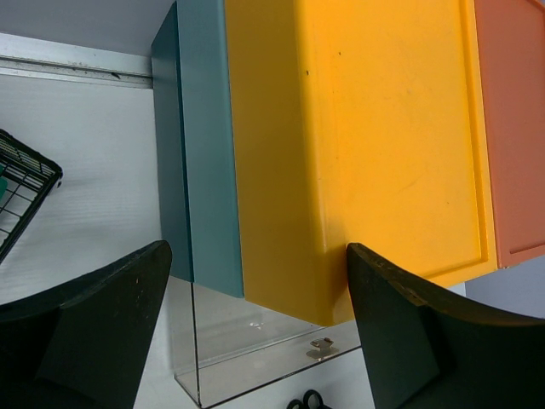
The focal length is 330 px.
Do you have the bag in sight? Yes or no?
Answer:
no
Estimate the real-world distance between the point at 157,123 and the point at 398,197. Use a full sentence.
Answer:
Taking depth into account, the point at 157,123 and the point at 398,197 are 244 mm apart.
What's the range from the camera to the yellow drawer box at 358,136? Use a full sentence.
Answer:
Looking through the camera, the yellow drawer box at 358,136 is about 167 mm away.
